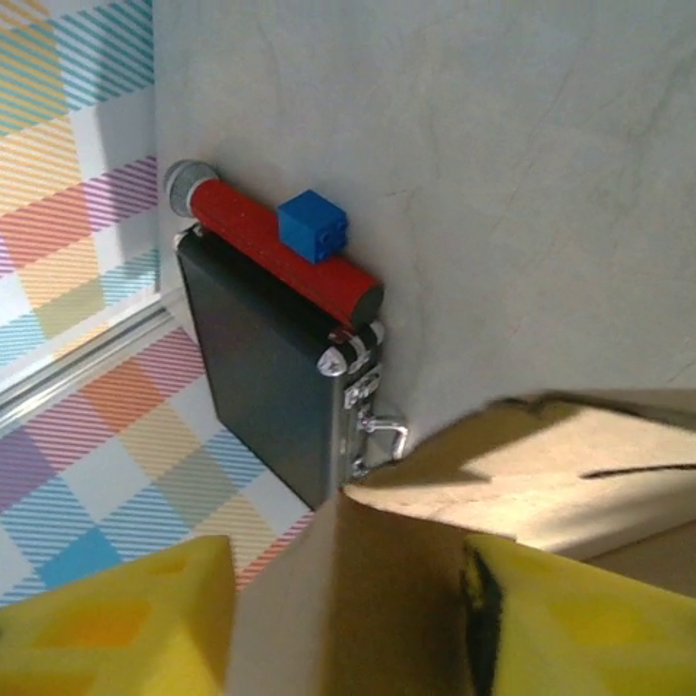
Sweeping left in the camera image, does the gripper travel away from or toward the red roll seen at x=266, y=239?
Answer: toward
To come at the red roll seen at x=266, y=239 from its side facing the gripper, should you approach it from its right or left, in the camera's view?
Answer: right
